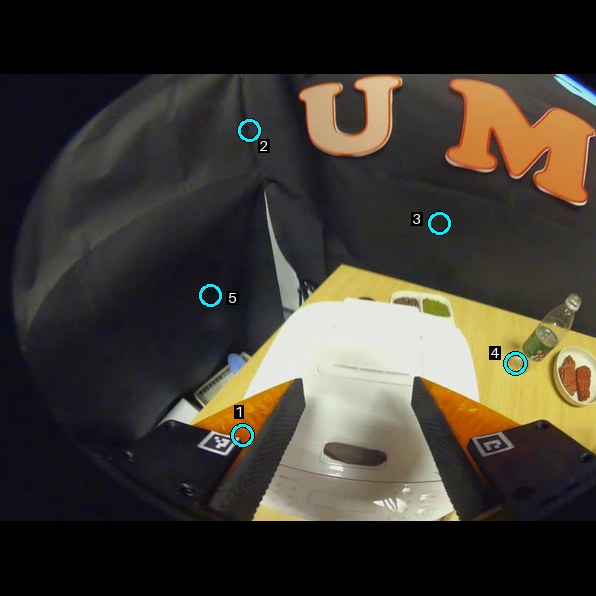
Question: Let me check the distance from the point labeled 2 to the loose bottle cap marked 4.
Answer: 114.3 cm

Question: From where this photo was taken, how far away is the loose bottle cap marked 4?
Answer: 29.6 cm

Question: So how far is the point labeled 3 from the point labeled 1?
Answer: 61.4 cm

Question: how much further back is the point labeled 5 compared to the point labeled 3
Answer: 39.8 cm

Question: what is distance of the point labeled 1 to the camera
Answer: 8.6 cm

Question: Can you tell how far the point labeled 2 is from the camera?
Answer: 64.6 cm

